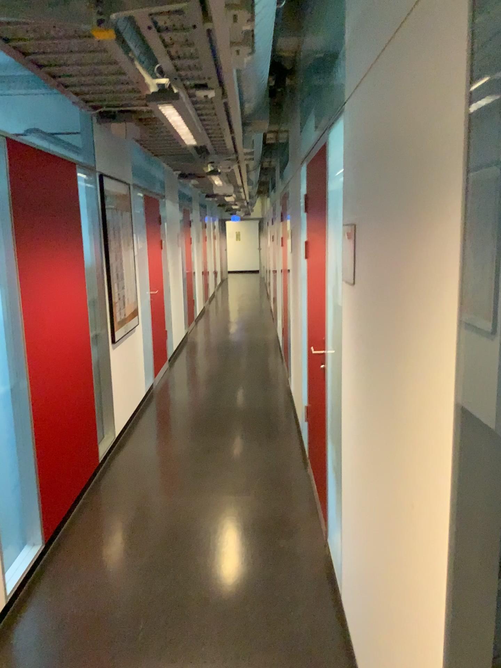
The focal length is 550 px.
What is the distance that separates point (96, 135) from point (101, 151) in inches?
4.7

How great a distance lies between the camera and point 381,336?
1559 millimetres

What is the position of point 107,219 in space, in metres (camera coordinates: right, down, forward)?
(-1.11, -0.84, 4.30)

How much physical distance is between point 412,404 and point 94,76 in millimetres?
1854

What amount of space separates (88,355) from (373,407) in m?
2.44

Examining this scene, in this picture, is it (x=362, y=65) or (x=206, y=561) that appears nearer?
(x=362, y=65)

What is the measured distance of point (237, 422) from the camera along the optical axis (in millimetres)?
4863

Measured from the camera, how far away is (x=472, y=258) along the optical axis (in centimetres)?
94

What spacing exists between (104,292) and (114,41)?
255 cm

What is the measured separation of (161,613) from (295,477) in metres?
1.53

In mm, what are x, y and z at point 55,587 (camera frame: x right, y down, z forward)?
(-939, 1257, 2670)

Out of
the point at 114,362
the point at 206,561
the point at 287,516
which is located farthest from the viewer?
the point at 114,362

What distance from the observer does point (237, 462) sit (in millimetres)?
4070

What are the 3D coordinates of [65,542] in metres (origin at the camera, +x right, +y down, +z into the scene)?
(-1.02, 1.20, 3.06)

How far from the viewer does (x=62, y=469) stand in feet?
10.3

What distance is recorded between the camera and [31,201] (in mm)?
2855

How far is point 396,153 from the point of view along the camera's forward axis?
52.2 inches

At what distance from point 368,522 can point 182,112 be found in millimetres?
2172

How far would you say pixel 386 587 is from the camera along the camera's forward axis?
1535mm

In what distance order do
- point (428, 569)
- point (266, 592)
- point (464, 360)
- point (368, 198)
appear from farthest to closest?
1. point (266, 592)
2. point (368, 198)
3. point (428, 569)
4. point (464, 360)

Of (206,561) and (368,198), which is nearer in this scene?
(368,198)

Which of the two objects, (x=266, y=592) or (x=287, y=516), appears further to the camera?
(x=287, y=516)

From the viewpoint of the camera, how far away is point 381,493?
5.25 feet
